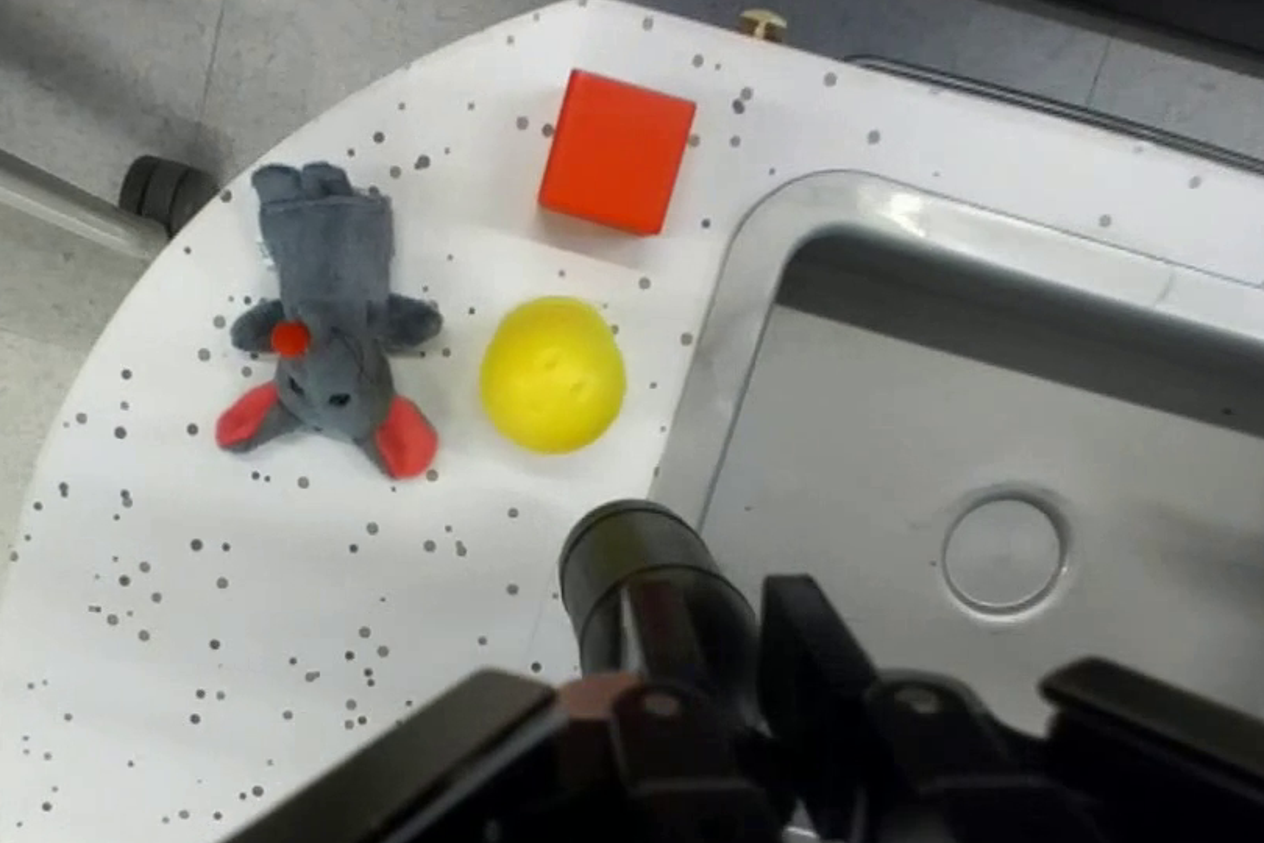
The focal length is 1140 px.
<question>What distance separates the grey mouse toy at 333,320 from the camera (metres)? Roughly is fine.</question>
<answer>0.25 m from the camera.</answer>
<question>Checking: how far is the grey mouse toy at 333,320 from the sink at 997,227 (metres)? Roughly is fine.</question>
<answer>It's about 0.16 m.</answer>
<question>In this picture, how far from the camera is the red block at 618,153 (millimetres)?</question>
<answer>It's about 252 mm away.</answer>
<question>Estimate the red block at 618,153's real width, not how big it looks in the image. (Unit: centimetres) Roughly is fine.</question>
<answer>I'd say 3 cm.</answer>
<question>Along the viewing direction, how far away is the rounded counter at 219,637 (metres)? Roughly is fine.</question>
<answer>0.31 m, roughly.</answer>
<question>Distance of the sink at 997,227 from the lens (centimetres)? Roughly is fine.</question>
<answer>The sink at 997,227 sits about 28 cm away.</answer>
